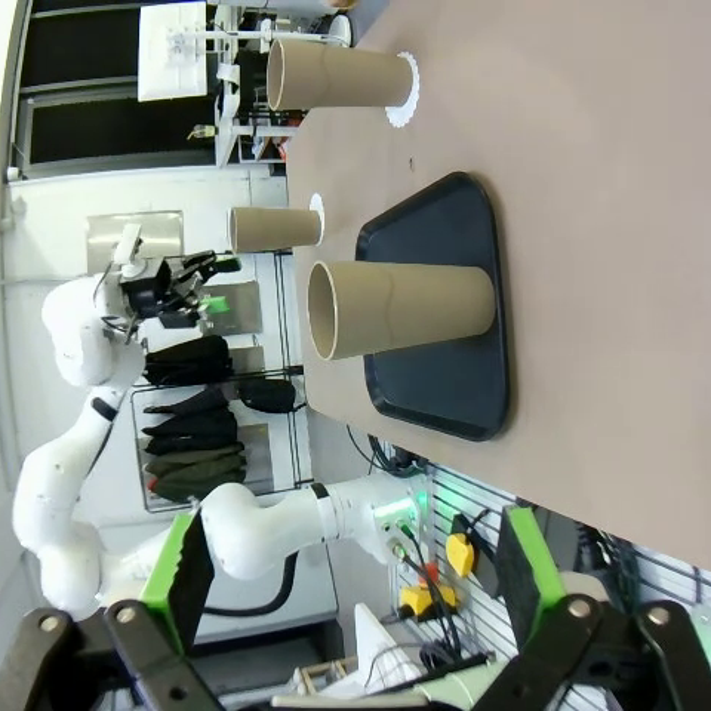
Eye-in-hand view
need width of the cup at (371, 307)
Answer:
approximately 7.1 cm
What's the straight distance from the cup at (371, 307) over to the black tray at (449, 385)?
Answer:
approximately 19.2 cm
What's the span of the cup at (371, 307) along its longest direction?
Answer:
approximately 17.3 cm
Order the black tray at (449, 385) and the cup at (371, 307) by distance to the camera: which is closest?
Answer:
the cup
